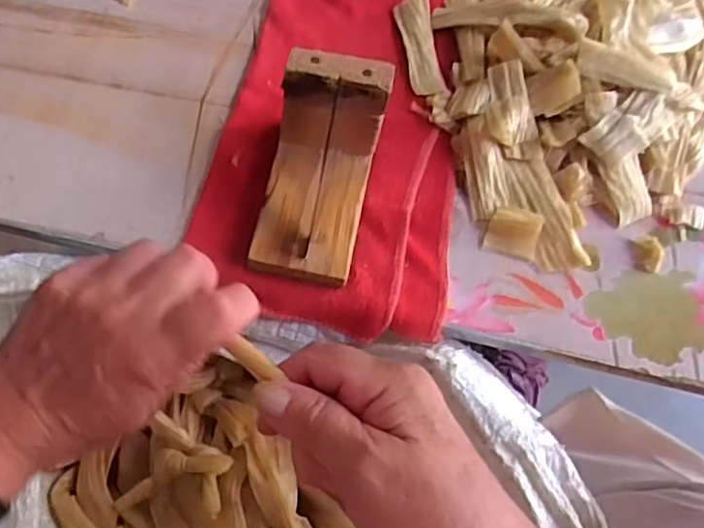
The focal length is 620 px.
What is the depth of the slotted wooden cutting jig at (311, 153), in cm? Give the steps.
Edge pixels: (343, 55), (298, 277)
Real size ≈ 13.2 cm
Size in the image = √((343 - 298)² + (277 - 55)²) = 227 px
Depth = focal length × real size / size in the image = 620 × 13.2 / 227 = 36.1 cm
